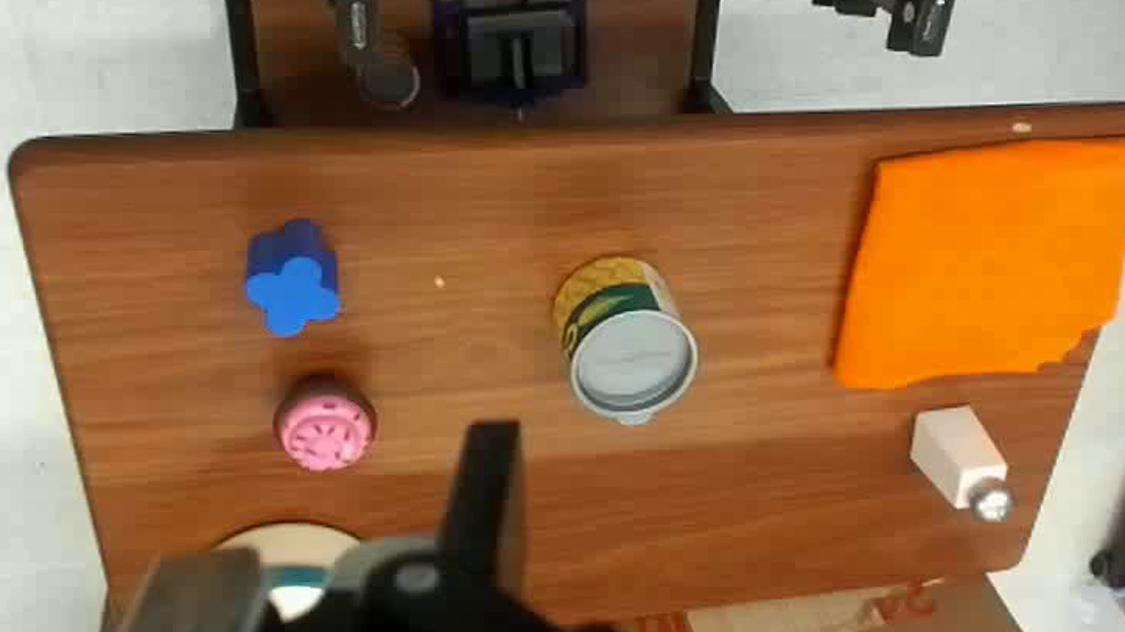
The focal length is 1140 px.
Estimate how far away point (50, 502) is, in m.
1.436
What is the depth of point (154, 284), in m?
0.551
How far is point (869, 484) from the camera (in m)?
0.742
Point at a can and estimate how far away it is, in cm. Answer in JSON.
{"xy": [623, 335], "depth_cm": 58.7}
